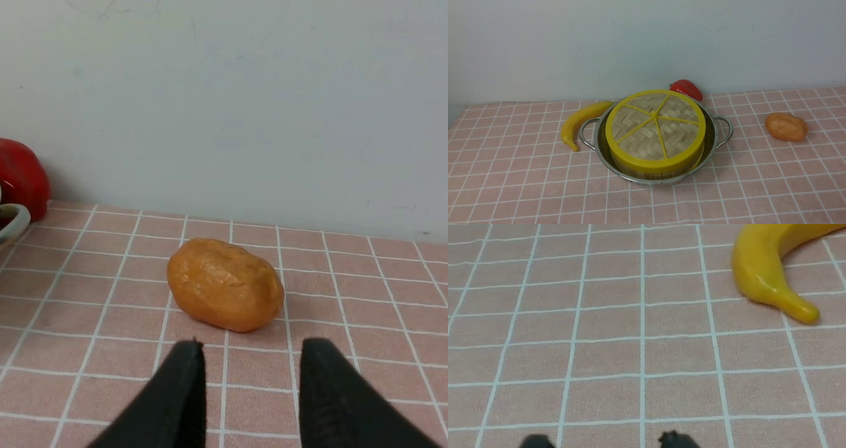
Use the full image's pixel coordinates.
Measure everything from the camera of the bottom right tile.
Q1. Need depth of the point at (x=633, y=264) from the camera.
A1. Close to 19.2 in.

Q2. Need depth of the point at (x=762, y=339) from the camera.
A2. Close to 15.9 in.

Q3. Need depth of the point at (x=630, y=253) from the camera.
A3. Close to 19.7 in.

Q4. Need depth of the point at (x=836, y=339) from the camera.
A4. Close to 15.7 in.

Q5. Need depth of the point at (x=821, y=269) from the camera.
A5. Close to 18.2 in.

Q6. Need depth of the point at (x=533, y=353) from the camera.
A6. Close to 15.9 in.

